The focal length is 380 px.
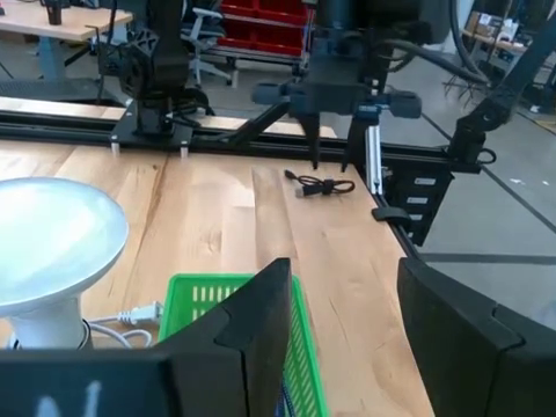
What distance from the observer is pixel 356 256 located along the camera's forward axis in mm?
481

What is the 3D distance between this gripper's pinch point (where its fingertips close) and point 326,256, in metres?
0.371

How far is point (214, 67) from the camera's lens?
394.0 centimetres

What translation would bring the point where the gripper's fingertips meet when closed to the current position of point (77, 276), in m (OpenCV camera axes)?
(-0.116, 0.012, 0.080)

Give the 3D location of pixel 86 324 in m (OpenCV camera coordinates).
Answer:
(-0.123, 0.075, 0.253)

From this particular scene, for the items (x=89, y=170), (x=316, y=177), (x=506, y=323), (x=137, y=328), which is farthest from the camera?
(x=316, y=177)

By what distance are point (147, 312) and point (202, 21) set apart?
381.5 cm

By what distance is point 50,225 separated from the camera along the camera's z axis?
0.202m

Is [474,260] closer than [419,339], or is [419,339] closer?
[419,339]

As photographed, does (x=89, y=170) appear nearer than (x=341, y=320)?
No

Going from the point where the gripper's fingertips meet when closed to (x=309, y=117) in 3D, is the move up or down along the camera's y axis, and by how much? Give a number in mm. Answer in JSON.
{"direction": "up", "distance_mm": 115}

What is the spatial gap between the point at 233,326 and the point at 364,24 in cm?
35.1

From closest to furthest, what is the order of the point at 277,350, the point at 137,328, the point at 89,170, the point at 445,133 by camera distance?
the point at 277,350
the point at 137,328
the point at 89,170
the point at 445,133

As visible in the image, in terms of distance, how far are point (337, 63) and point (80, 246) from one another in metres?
0.276

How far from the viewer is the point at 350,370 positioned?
0.339 meters

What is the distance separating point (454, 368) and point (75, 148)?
0.674 meters

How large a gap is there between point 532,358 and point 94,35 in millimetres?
1977

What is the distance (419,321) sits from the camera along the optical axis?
0.086 meters

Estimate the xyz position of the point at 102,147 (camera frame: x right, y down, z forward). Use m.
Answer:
(-0.286, -0.100, 0.645)

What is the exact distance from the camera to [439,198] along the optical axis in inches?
30.51

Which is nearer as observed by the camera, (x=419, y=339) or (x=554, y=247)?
(x=419, y=339)

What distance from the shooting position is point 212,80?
12.679 feet

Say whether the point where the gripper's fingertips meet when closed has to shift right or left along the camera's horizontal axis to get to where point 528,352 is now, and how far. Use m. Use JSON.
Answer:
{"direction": "right", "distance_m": 0.017}

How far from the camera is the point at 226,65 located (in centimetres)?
405.9

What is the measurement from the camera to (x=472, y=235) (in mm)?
2127

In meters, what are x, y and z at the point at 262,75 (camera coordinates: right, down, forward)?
(-0.159, -1.432, 4.093)

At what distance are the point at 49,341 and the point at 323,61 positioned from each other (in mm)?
313
